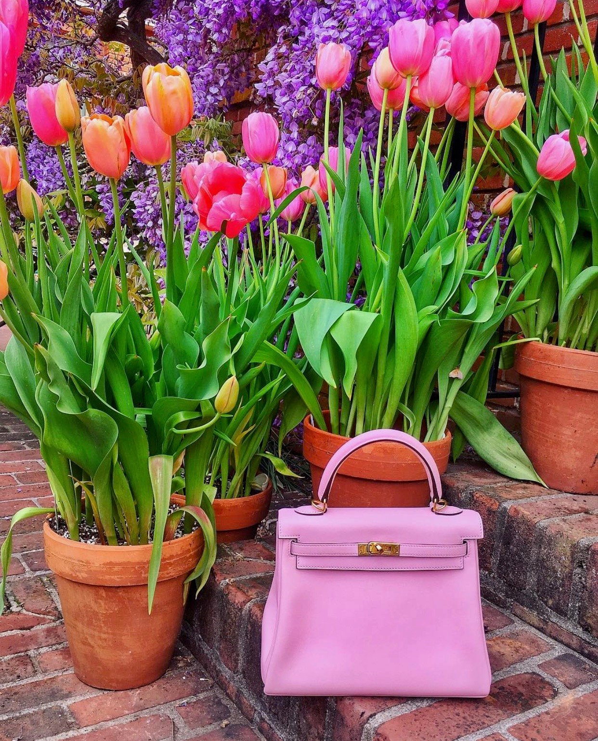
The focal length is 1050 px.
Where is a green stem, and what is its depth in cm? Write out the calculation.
Pixel: (378, 171)
Endpoints: (376, 244), (385, 89)
Size in pixels = √((385 − 376)² + (244 − 89)²) = 155 px
Physical size ≈ 22.3 cm
Distance from the camera = focal length × physical size / size in pixels = 1050 × 22.3 / 155 = 151.1 cm
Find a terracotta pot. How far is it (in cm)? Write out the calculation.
Pixel: (121, 605)
Endpoints: (121, 546), (121, 688)
Size in pixels = 688 − 546 = 142 px
Physical size ≈ 18.6 cm
Distance from the camera = focal length × physical size / size in pixels = 1050 × 18.6 / 142 = 137.5 cm
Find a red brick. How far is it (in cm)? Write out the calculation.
Pixel: (139, 697)
Endpoints: (74, 715), (204, 676)
Size in pixels = √((204 − 74)² + (715 − 676)²) = 136 px
Physical size ≈ 18.2 cm
Distance from the camera = focal length × physical size / size in pixels = 1050 × 18.2 / 136 = 140.5 cm
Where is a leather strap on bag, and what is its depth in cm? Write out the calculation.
Pixel: (369, 440)
Endpoints: (324, 468), (434, 464)
Size in pixels = √((434 − 324)² + (468 − 464)²) = 110 px
Physical size ≈ 13.2 cm
Distance from the camera = focal length × physical size / size in pixels = 1050 × 13.2 / 110 = 126.0 cm
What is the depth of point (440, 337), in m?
1.458
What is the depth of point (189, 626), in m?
1.545
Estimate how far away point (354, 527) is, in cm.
121.0
